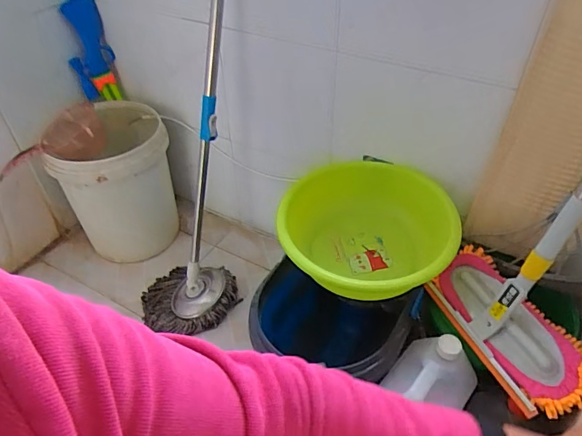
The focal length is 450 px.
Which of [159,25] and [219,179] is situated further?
[219,179]

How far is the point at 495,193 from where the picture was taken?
84.7 centimetres

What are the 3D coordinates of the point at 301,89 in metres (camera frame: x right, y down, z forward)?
(0.025, -0.298, 1.040)

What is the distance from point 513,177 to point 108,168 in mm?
901

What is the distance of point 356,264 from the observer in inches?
36.15

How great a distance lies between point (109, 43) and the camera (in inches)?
49.92

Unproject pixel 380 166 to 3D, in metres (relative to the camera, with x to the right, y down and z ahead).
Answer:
(0.186, -0.107, 0.933)

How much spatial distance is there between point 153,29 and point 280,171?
49.7 cm

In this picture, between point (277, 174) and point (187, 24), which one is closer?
point (187, 24)

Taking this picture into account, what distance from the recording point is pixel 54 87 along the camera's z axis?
124.8 centimetres

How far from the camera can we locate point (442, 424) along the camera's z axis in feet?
1.125

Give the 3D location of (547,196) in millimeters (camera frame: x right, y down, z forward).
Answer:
(454, -37, 793)

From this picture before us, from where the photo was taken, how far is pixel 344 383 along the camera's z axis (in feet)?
1.150

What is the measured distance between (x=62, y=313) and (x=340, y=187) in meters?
0.761

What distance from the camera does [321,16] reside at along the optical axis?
31.89 inches

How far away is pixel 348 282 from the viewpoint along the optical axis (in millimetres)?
756

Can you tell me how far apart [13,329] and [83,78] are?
4.218ft

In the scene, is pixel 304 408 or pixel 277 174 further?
pixel 277 174

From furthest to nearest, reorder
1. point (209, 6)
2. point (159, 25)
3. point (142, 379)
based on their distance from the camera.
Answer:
point (159, 25), point (209, 6), point (142, 379)

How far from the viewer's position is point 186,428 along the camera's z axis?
0.817 feet

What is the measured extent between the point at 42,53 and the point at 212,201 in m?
0.622

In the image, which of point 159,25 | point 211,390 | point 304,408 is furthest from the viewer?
point 159,25

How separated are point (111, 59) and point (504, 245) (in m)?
1.136
